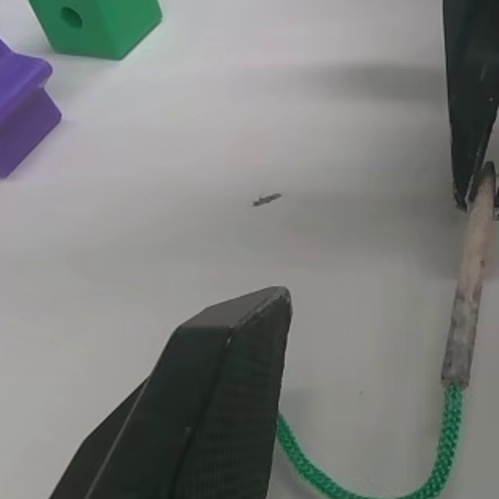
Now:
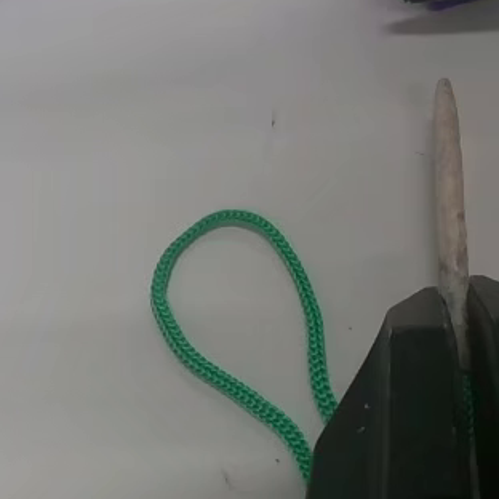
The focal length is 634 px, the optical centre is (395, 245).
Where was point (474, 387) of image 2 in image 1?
on the gripper
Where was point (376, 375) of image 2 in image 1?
on the gripper
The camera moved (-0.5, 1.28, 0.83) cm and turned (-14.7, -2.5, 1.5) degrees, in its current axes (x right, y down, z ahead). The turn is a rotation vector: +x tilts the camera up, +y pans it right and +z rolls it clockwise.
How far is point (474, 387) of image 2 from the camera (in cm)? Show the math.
Same point in image 1: it moves with the camera, so can't triangulate
Estimated depth ≈ 8.1 cm
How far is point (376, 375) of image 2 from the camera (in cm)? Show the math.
Same point in image 1: it moves with the camera, so can't triangulate
Estimated depth ≈ 7.2 cm
